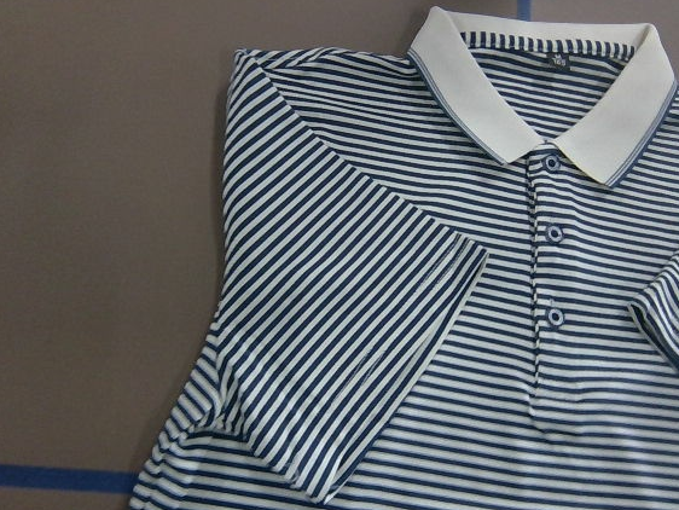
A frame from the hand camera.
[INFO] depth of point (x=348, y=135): 344 millimeters.
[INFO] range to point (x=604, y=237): 344 millimeters.
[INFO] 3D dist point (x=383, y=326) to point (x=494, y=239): 88 millimeters.
